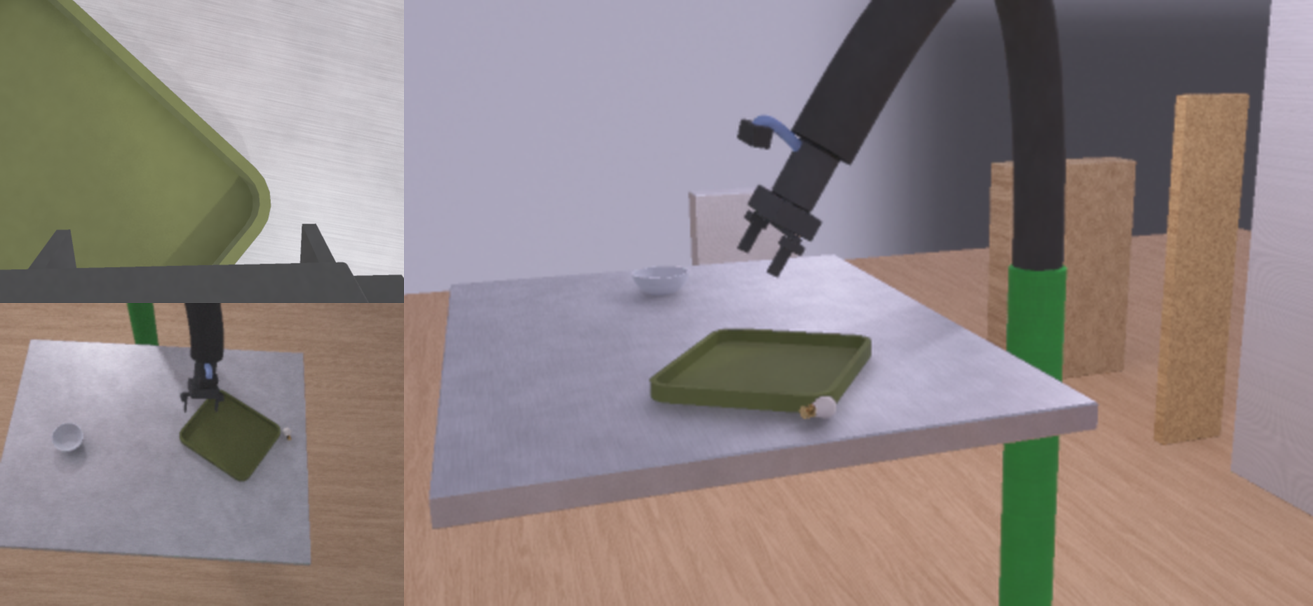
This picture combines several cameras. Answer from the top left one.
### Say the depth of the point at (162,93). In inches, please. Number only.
9.2

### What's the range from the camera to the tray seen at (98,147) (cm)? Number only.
23.8

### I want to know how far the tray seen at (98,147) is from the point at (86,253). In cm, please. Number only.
6.2

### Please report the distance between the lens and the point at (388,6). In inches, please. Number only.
11.5

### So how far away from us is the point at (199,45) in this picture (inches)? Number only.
10.4

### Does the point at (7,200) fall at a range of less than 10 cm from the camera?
no

